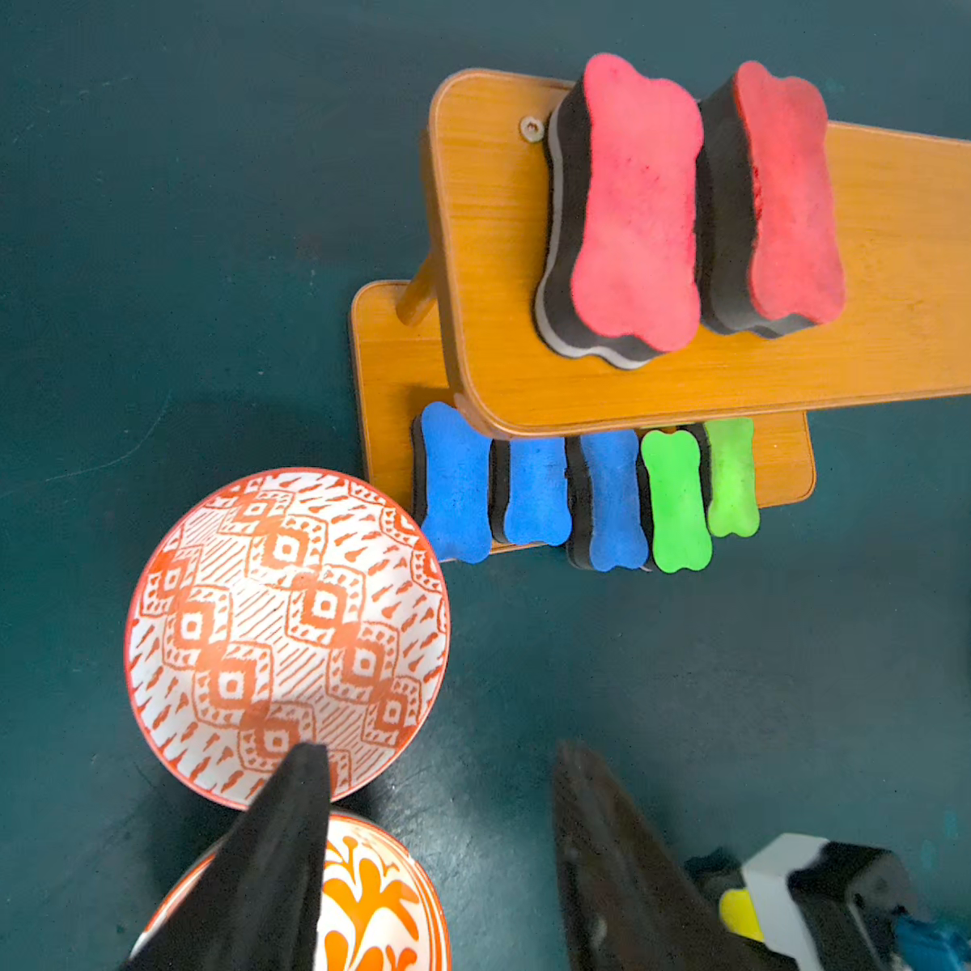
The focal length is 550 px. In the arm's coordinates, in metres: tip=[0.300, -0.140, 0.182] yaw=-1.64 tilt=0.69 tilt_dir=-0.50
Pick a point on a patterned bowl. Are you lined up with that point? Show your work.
Patterned bowl: at (286, 615)
Going straight down, the gripper lands at: (328, 642)
Offset right in the picture ≈ -0.018 m
Offset up in the picture ≈ 0.012 m
Picture right, in the arm's axes = (cos(yaw), sin(yaw)) = (cos(-1.64), sin(-1.64)) = (-0.069, -0.998)
Picture up, in the arm's axes = (-sin(yaw), cos(yaw)) = (0.998, -0.069)
Move = offset right * picture right + offset up * picture up = -0.018 * (-0.069, -0.998) + 0.012 * (0.998, -0.069) = (0.013, 0.017) m
Target = tip + move = (0.300, -0.140) + (0.013, 0.017) = (0.313, -0.123) m
Distance to move = sqrt(0.013^2 + 0.017^2) = 0.021 m
Lined up (within 0.02 m)? 0.021 >= 0.02, so no
